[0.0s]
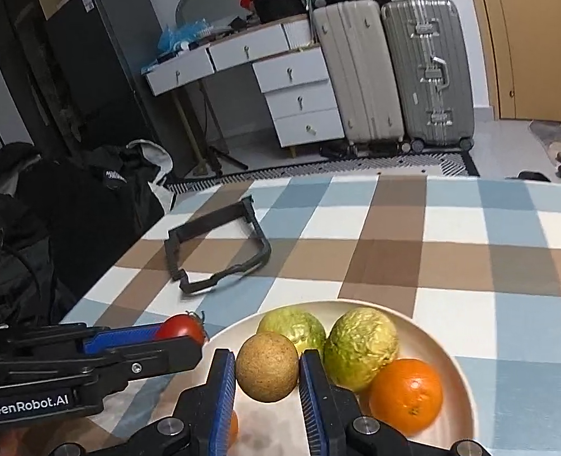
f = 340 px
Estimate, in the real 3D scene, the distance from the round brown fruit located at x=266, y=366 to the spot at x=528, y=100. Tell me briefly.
Approximately 2326 millimeters.
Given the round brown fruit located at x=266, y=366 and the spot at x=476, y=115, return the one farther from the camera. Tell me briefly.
The spot at x=476, y=115 is the more distant one.
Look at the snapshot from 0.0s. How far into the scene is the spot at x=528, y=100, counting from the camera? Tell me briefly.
Estimated at 1611 millimeters.
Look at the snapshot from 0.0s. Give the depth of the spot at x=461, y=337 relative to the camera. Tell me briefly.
The depth is 210 millimeters.
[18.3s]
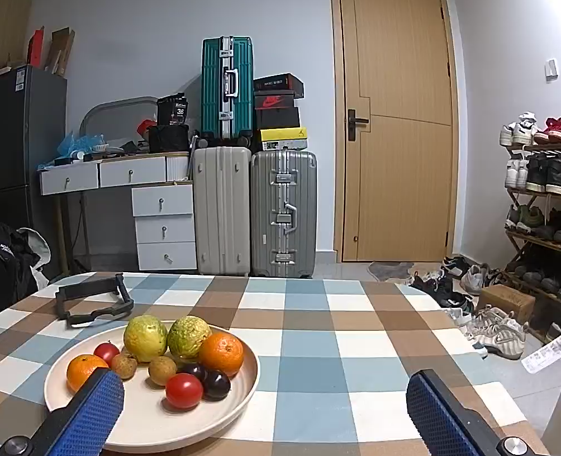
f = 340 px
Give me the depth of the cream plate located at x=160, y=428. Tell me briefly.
220 millimeters.
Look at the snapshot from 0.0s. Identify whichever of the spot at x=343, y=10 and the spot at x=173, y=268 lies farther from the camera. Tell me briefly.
The spot at x=343, y=10, I'd say.
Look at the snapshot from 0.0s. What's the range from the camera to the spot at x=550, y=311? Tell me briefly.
It's roughly 197 millimeters from the lens.
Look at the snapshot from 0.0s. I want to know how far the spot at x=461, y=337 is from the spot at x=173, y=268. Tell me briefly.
Approximately 295 millimeters.
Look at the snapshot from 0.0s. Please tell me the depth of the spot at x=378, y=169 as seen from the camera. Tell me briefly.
Depth: 1492 millimeters.
